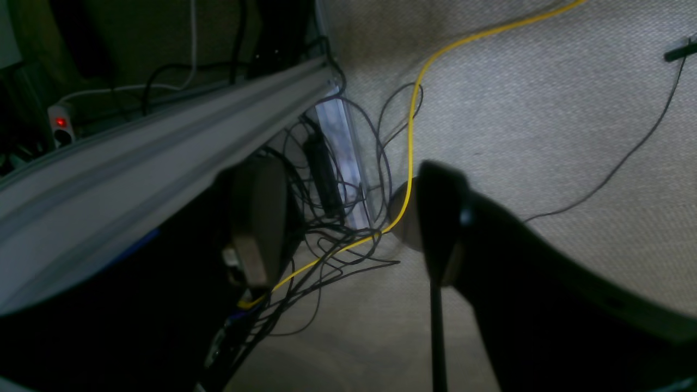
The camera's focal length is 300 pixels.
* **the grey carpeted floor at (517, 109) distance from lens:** 0.674 m
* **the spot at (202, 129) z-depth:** 0.291 m
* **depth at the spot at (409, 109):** 0.732 m
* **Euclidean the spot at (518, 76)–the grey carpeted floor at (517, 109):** 0.071 m
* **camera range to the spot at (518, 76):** 0.646 m
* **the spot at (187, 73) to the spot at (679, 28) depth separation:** 0.295 m
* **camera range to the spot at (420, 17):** 0.636 m
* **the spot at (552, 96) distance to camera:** 0.648 m
